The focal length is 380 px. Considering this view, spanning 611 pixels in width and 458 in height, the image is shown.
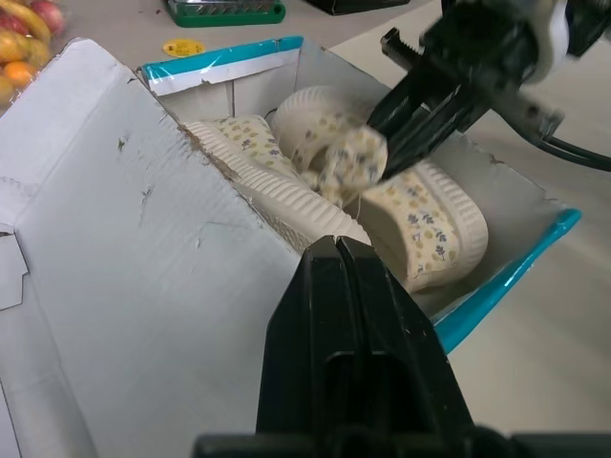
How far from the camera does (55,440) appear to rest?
169 mm

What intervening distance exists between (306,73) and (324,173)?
12.4 cm

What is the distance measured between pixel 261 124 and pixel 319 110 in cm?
3.7

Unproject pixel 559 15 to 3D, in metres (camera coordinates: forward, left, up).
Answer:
(0.166, -0.114, 0.097)

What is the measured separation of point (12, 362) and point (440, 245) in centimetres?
22.8

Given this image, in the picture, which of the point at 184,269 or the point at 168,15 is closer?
the point at 184,269

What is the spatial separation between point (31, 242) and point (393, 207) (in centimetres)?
22.3

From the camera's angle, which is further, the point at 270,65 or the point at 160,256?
the point at 270,65

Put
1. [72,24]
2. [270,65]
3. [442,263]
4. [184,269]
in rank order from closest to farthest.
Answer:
[184,269] → [442,263] → [270,65] → [72,24]

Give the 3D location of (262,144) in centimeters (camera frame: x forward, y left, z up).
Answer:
(21.9, 2.5, 5.1)

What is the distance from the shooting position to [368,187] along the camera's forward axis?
0.651ft

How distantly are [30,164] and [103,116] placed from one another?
0.06 m

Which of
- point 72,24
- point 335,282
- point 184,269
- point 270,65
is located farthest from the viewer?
point 72,24

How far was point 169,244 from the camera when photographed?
16.1 centimetres

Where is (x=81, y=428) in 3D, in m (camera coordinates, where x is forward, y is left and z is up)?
(0.173, 0.105, -0.093)

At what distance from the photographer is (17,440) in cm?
16.8

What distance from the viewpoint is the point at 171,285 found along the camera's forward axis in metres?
0.15

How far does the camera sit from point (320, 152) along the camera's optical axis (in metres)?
0.22

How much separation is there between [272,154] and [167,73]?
0.09 metres

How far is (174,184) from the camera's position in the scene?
16.9 cm

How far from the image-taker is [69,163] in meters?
0.22

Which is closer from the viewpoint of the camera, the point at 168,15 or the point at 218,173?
the point at 218,173

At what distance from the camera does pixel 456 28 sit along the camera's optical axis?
0.17 meters
